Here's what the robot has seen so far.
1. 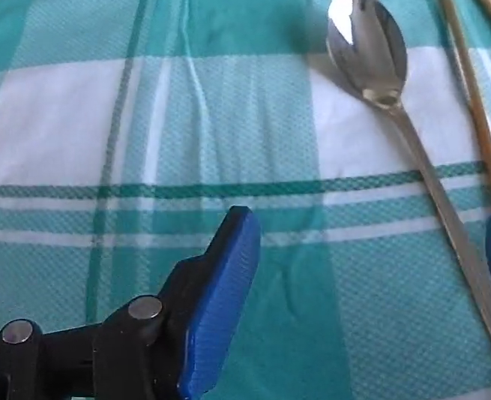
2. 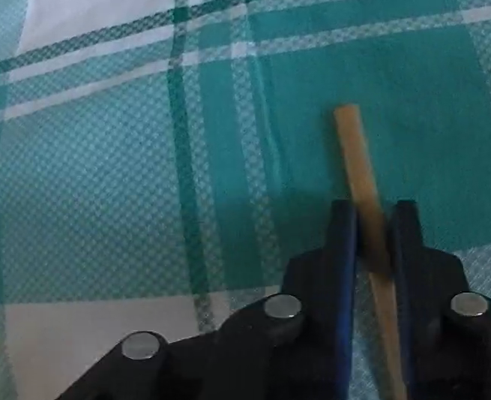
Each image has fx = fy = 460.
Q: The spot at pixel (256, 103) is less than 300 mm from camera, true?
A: yes
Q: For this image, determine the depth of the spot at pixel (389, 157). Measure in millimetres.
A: 128 mm
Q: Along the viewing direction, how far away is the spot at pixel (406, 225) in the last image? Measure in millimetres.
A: 106 mm
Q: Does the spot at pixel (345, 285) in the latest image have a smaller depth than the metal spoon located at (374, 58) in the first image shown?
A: yes
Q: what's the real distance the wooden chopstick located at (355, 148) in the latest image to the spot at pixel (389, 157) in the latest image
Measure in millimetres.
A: 11 mm
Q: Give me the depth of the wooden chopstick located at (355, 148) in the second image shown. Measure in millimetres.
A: 130 mm
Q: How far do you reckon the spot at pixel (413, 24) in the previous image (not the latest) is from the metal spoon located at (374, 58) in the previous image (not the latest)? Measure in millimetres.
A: 52 mm
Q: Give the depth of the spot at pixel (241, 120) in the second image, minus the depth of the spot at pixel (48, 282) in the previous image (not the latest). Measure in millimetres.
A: -44 mm
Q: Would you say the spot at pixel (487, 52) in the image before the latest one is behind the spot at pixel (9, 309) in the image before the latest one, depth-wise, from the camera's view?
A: yes
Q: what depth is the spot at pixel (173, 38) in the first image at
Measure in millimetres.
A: 244 mm
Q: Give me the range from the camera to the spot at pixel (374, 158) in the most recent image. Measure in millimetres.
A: 129 mm
